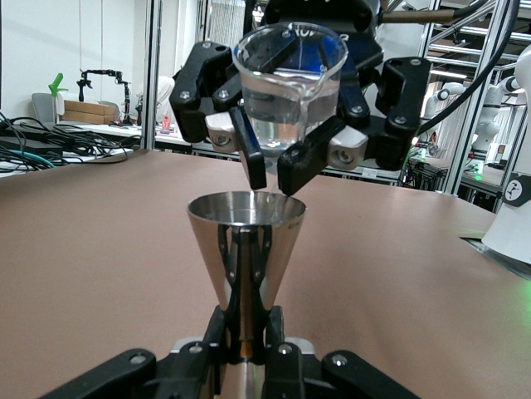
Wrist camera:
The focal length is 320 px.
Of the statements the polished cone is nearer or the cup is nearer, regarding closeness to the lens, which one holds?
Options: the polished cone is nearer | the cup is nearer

the polished cone is nearer

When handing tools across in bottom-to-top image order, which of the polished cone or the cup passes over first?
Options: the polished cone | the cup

the polished cone

